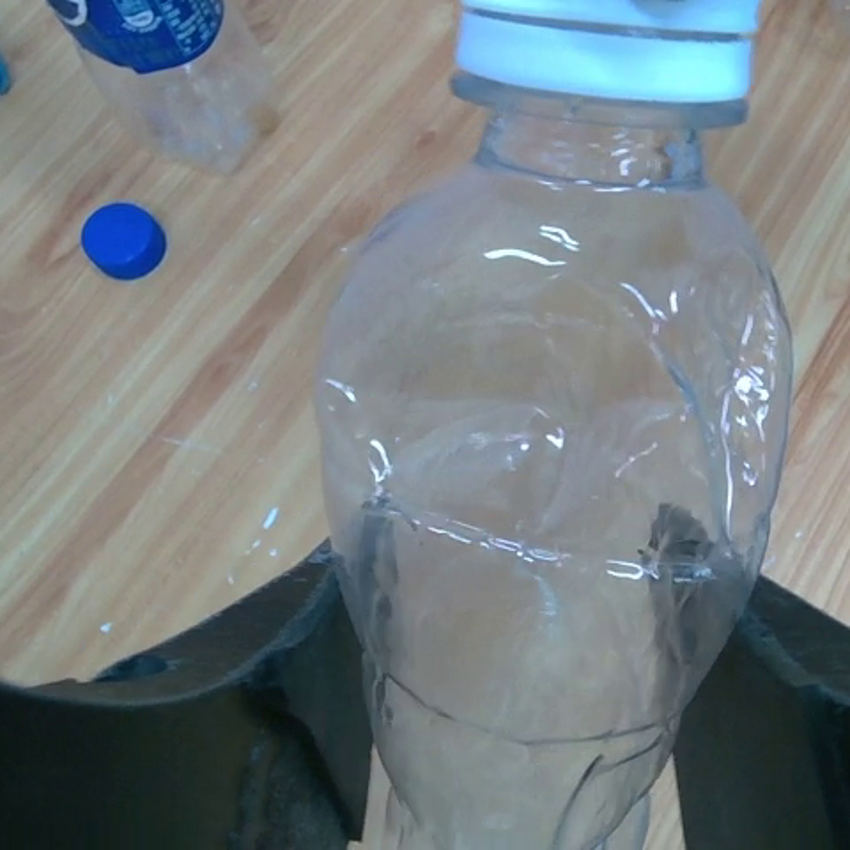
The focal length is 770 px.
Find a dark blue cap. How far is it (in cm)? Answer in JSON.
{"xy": [119, 234], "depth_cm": 30.8}
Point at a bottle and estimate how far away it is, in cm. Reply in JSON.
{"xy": [510, 588], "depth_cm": 8.7}
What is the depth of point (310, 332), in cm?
31.2
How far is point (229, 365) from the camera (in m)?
0.307
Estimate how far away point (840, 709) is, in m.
0.064
